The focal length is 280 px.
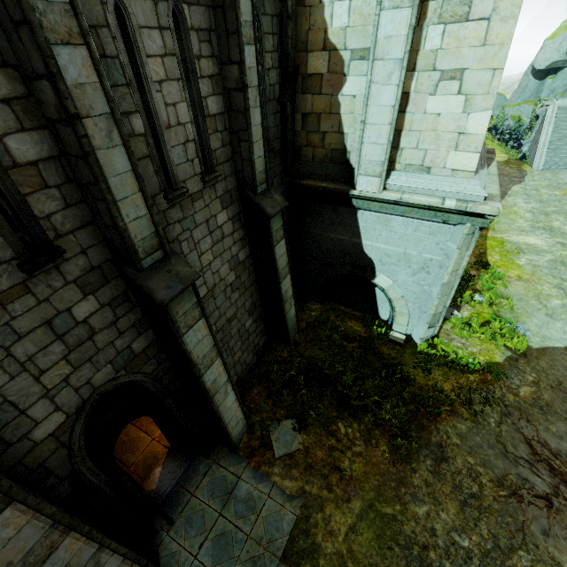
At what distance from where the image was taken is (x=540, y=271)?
39.6ft

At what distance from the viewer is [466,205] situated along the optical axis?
639cm

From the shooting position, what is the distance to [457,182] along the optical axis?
21.4 ft

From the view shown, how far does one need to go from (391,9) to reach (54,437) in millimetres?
9240

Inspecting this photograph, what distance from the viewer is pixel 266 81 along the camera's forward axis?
21.0ft

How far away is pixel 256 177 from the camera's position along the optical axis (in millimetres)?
6297

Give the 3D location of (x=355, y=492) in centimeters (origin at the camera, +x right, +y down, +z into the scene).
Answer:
(170, 490, 666)

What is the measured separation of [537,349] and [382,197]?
7663 mm

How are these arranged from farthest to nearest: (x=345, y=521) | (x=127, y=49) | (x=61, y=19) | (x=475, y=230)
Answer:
(x=475, y=230)
(x=345, y=521)
(x=127, y=49)
(x=61, y=19)

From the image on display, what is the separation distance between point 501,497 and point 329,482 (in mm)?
3901

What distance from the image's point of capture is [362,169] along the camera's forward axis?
705 cm

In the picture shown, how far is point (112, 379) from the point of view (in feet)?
15.5

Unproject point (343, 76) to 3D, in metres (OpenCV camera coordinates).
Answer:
(1.41, -4.88, 6.68)

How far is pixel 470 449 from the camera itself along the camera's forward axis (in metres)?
7.10

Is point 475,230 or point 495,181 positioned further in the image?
point 495,181

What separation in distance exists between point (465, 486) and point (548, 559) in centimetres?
161

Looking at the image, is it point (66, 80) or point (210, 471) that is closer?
point (66, 80)

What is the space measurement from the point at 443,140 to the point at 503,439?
298 inches

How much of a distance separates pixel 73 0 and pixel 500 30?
6730 mm

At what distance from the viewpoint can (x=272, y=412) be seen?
768cm

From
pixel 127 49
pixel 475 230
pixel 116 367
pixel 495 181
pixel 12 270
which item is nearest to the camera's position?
pixel 12 270

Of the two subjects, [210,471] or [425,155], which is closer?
[425,155]

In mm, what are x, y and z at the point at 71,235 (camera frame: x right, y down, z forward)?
(-2804, -638, 3746)
